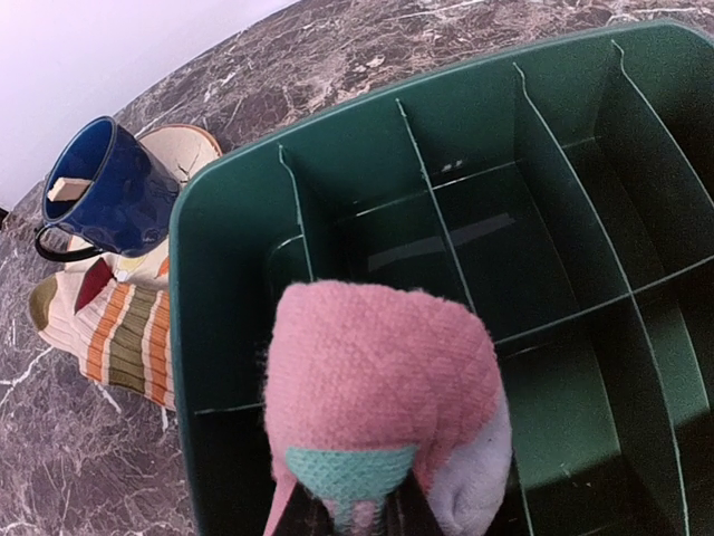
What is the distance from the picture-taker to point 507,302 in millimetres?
192

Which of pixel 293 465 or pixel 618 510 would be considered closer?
pixel 293 465

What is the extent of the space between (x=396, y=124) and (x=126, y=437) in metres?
0.292

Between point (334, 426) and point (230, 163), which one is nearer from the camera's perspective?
point (334, 426)

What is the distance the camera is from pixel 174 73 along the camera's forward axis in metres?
0.397

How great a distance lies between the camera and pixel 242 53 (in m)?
0.357

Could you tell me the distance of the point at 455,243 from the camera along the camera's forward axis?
0.696 feet

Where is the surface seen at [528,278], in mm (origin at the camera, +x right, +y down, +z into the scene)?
(97, 5, 192)

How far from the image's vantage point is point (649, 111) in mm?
131

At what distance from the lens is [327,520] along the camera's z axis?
0.060 meters

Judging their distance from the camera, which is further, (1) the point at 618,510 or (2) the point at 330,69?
(2) the point at 330,69

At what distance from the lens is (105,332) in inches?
9.61

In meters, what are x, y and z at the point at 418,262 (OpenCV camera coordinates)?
(0.041, -0.004, 0.217)

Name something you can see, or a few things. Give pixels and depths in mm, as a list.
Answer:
- tan coaster (191,144): 295 mm
- blue mug (106,184): 213 mm
- marble table (67,470): 261 mm

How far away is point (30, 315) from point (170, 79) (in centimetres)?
32.0

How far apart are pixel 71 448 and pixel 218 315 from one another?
253mm

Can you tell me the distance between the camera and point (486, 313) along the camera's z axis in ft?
0.636

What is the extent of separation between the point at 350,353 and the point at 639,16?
0.382m
